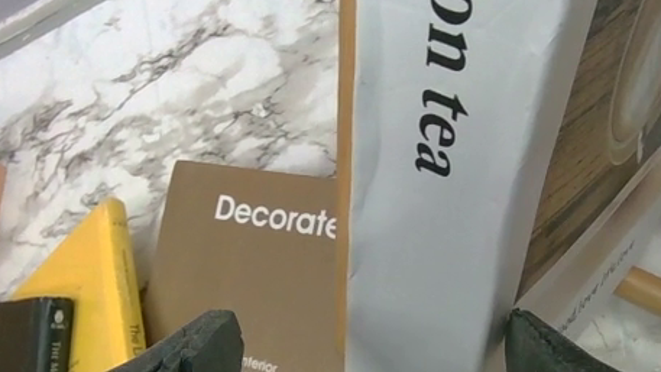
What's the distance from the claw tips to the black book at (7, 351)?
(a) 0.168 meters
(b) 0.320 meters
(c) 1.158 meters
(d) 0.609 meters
(b)
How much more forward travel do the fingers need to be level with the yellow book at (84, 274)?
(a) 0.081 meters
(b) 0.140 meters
(b)
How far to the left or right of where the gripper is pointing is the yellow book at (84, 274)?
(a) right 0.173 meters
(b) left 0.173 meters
(b)
